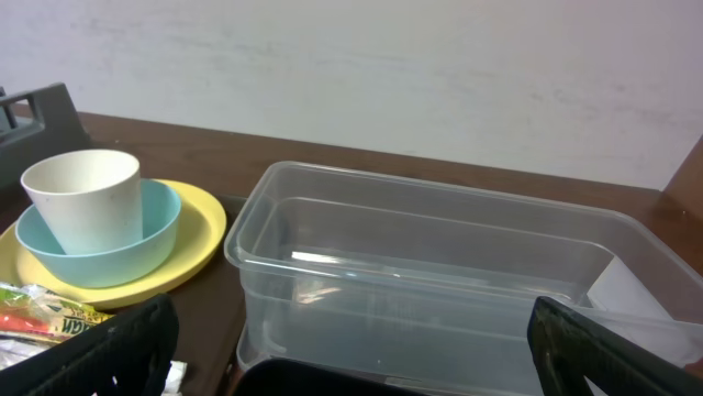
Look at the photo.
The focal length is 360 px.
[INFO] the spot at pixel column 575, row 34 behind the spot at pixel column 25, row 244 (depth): 25 cm
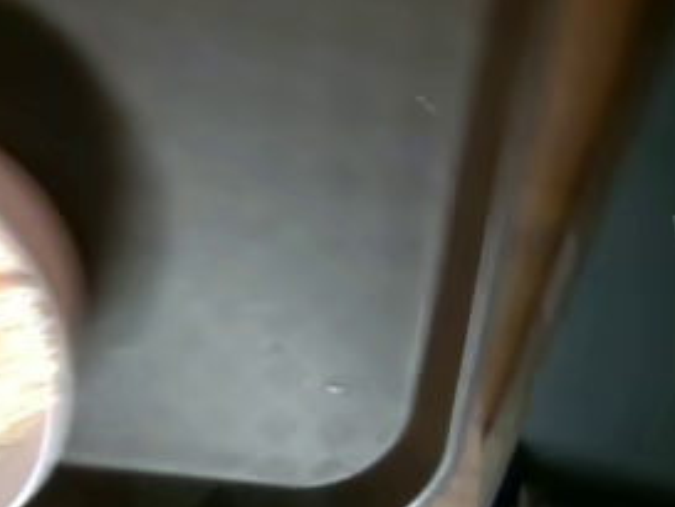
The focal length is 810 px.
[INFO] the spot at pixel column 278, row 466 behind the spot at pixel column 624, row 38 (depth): 6 cm
